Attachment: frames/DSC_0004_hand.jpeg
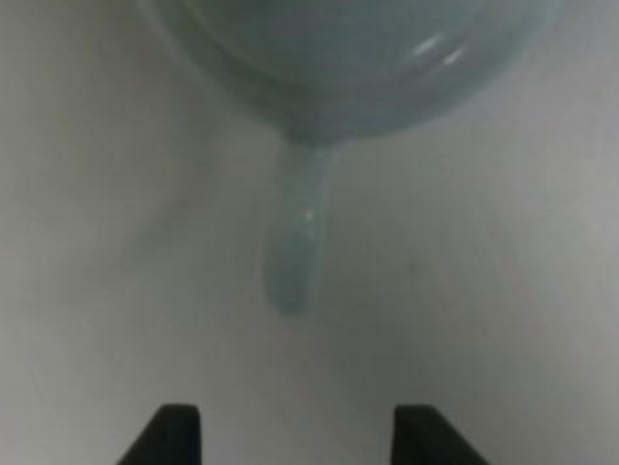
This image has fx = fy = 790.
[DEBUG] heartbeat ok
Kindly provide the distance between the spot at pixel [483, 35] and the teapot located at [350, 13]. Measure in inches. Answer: About 1.2 in
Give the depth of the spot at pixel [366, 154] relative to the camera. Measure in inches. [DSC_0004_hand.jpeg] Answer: About 7.4 in
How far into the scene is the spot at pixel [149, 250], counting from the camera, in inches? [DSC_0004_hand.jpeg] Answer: About 8.0 in
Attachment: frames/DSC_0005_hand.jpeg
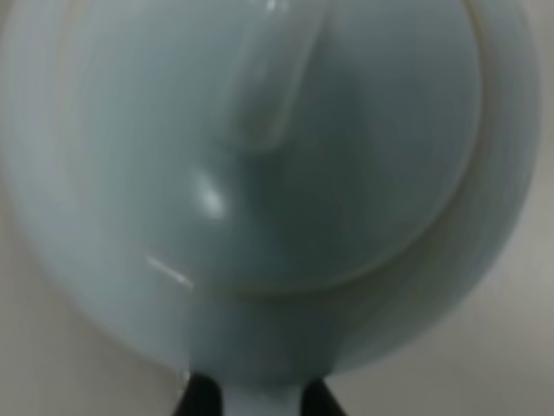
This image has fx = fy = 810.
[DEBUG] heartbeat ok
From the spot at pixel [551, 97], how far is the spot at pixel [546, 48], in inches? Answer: About 0.5 in
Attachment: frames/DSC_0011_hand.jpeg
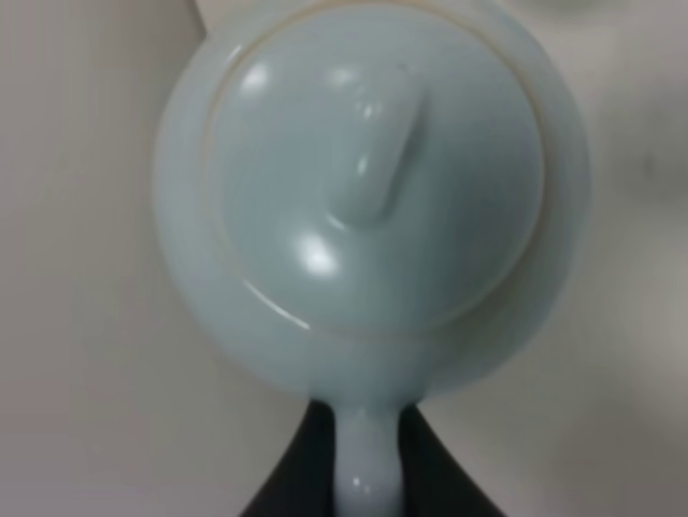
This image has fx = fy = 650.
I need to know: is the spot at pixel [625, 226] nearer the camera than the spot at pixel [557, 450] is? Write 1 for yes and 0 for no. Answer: 1
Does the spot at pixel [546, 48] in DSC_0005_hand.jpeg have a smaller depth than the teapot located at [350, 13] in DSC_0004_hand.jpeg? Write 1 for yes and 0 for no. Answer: 0
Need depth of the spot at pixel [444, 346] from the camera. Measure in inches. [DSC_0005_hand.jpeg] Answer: About 9.7 in
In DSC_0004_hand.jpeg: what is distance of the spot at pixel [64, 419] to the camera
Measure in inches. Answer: About 8.8 in
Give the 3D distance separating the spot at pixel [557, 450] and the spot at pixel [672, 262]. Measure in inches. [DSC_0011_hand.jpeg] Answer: About 3.2 in
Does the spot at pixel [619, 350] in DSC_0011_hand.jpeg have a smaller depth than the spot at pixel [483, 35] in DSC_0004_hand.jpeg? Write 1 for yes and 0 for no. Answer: 0
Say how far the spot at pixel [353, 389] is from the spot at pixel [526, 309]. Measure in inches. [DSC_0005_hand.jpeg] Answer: About 2.6 in
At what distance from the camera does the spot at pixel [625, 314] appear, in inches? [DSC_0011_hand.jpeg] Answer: About 7.9 in
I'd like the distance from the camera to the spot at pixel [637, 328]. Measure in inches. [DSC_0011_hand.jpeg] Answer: About 7.9 in
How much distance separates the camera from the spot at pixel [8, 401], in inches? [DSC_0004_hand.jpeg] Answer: About 8.8 in
